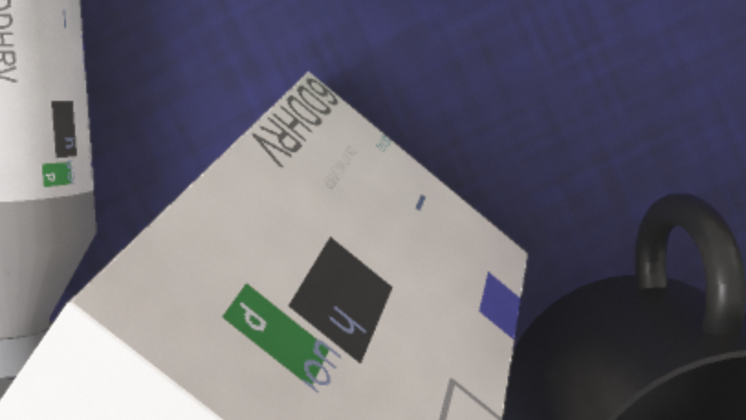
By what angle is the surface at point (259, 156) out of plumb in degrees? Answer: Roughly 22 deg.
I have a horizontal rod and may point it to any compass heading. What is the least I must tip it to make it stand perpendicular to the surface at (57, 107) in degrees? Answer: Roughly 28 deg.
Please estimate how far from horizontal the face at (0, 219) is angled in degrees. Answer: Roughly 22 deg.
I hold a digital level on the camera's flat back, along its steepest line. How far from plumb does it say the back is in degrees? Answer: Roughly 83 deg.
